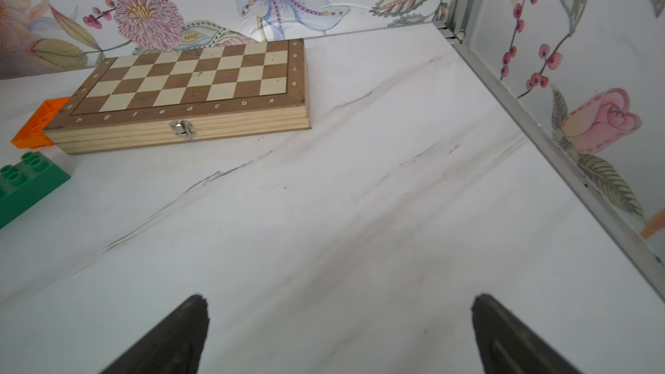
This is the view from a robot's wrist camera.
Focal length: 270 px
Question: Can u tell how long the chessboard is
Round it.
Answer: about 0.24 m

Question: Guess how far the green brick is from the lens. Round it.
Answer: about 0.23 m

